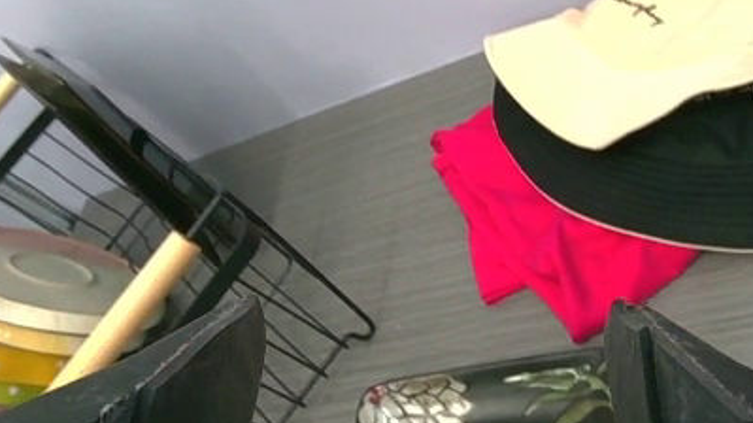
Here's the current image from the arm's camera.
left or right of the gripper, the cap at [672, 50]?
Right.

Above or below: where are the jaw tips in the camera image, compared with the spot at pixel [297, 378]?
Above.

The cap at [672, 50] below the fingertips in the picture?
No.

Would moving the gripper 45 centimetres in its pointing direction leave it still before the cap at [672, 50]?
No.

